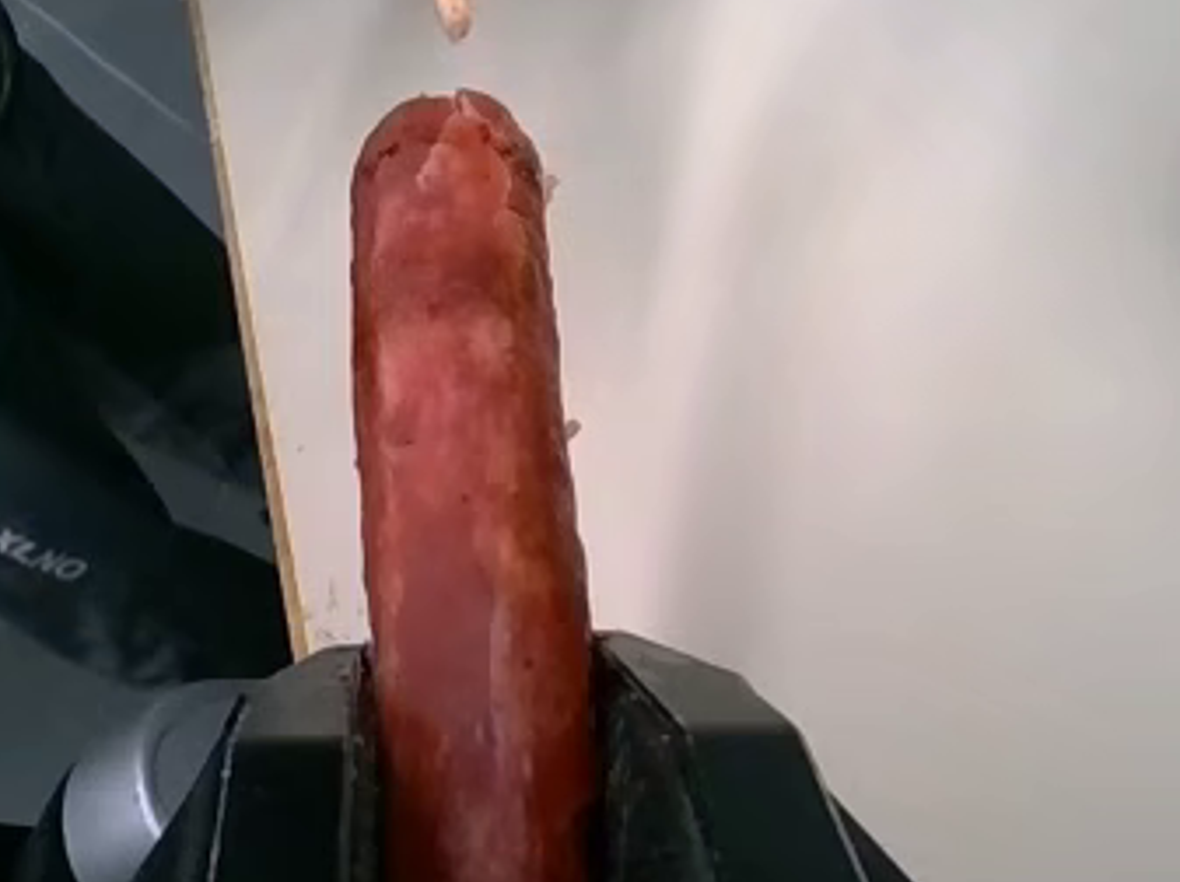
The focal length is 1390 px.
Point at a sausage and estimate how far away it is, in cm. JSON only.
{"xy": [474, 603], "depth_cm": 8.2}
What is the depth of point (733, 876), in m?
0.07
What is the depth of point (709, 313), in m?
0.24
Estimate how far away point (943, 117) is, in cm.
22.4
